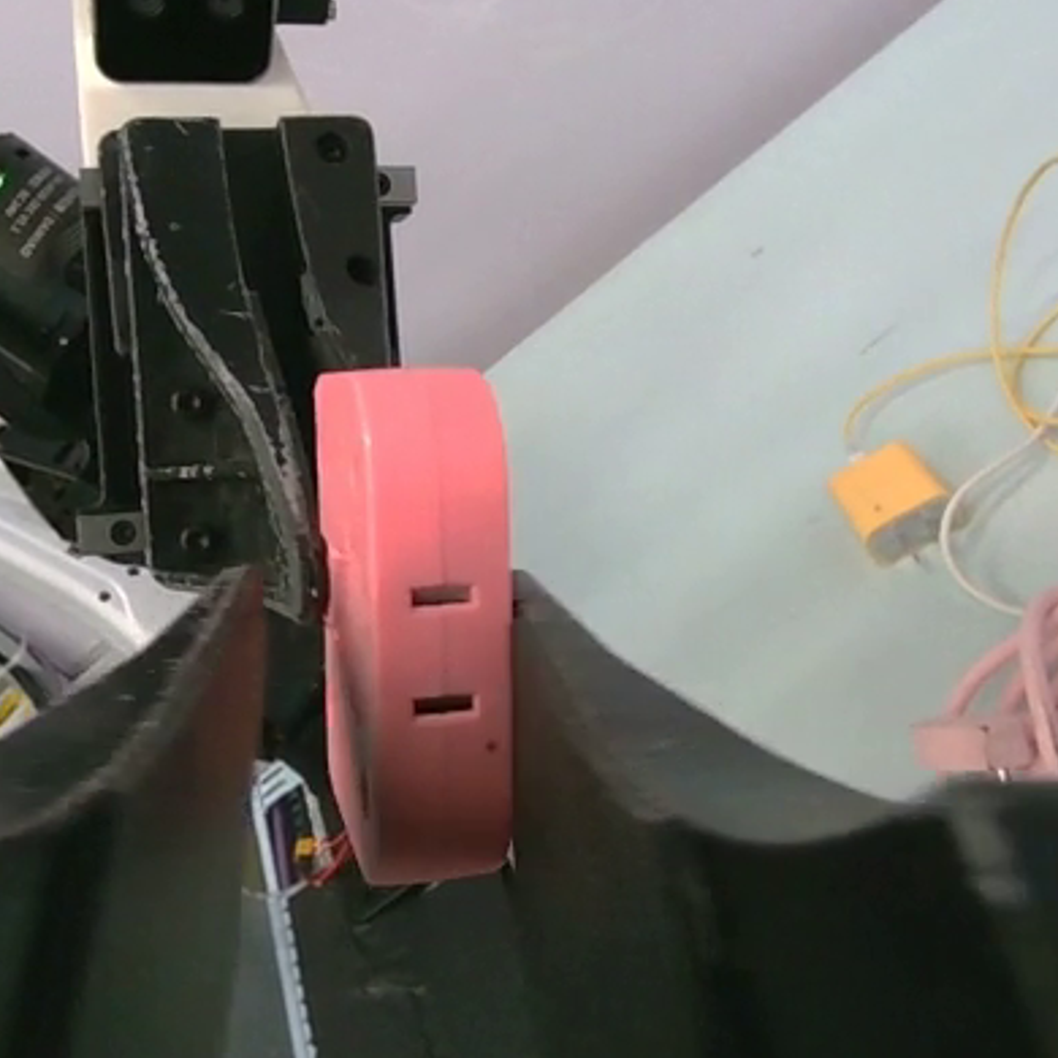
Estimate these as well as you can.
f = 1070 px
narrower than 20mm, the plug at column 888, row 492? Return a boolean.
false
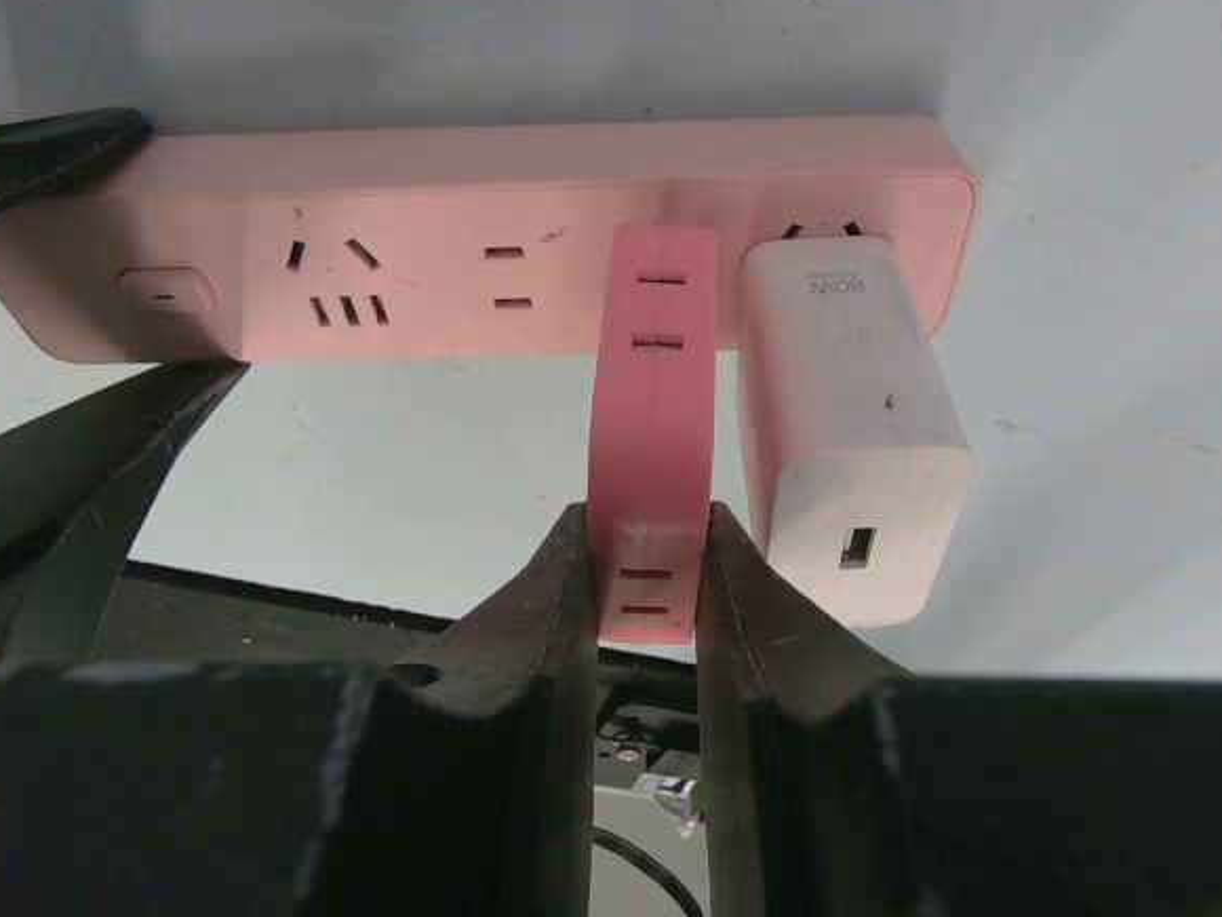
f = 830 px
narrower than 30mm, the pink power strip at column 658, row 332? Return a boolean.
true
